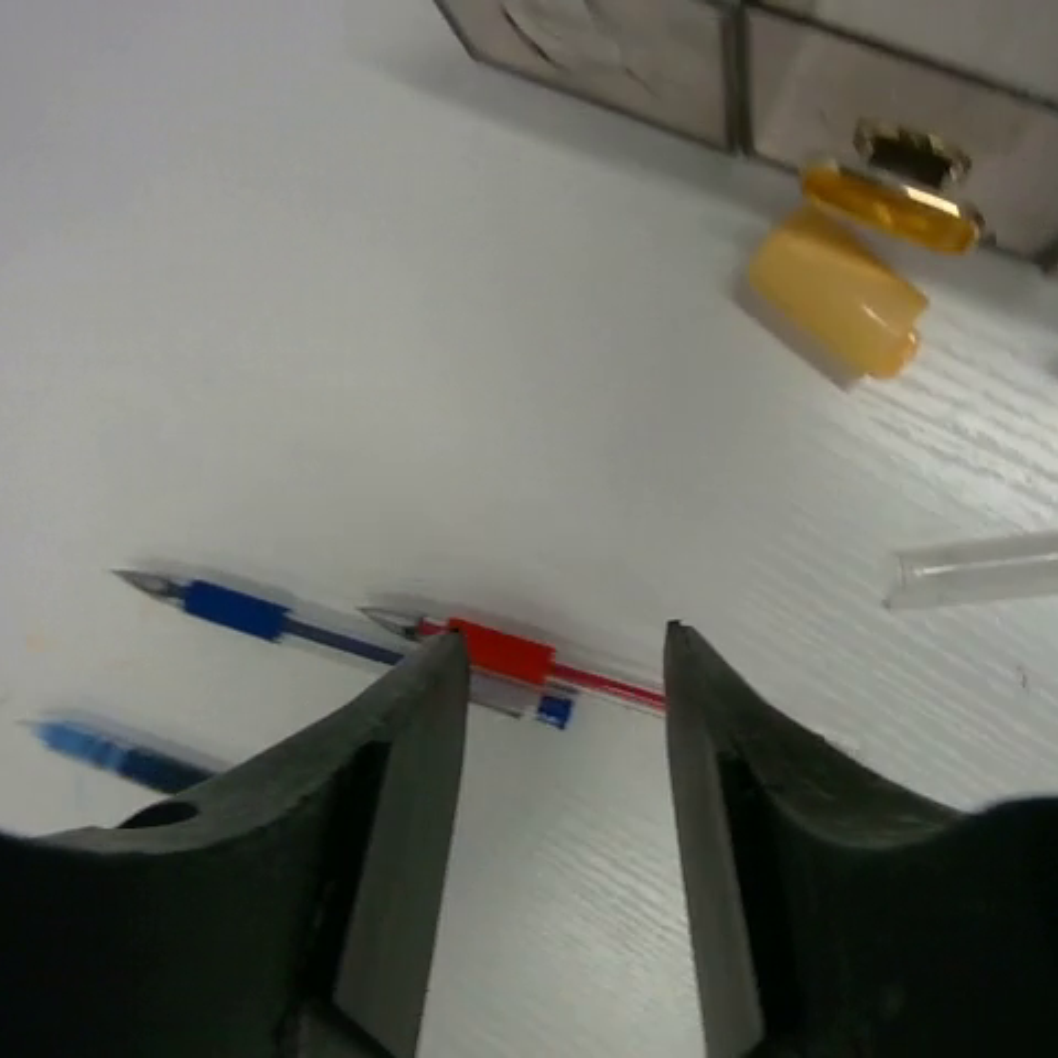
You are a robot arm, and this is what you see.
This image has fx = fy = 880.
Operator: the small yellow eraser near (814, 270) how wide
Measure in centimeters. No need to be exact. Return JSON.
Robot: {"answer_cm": 2}
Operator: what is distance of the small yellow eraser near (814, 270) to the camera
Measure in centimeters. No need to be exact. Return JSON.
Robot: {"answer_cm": 20}
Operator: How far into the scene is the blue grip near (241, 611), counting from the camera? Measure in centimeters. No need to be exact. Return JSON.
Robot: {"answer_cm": 24}
